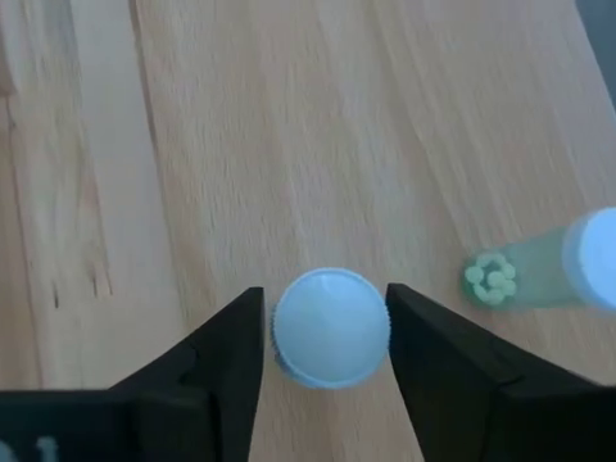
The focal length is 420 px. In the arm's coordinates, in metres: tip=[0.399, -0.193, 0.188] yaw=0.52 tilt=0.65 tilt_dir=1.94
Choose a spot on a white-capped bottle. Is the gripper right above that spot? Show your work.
White-capped bottle: pixel (331, 326)
Where the gripper would land: (327, 304)
Offset right in the picture ~ -0.004 m
Offset up in the picture ~ -0.007 m
Picture right, in the arm's axes = (cos(yaw), sin(yaw)) = (cos(0.52), sin(0.52)) = (0.868, 0.497)
Picture up, in the arm's axes = (-sin(yaw), cos(yaw)) = (-0.497, 0.868)
Move = offset right * picture right + offset up * picture up = -0.004 * (0.868, 0.497) + (-0.007) * (-0.497, 0.868) = (0.000, -0.008) m
New position = tip + move = (0.399, -0.193) + (0.000, -0.008) = (0.399, -0.201) m
Distance to move = sqrt(0.000**2 + (-0.008)**2) = 0.008 m
Lined up (within 0.02 m)? 0.008 < 0.02, so yes
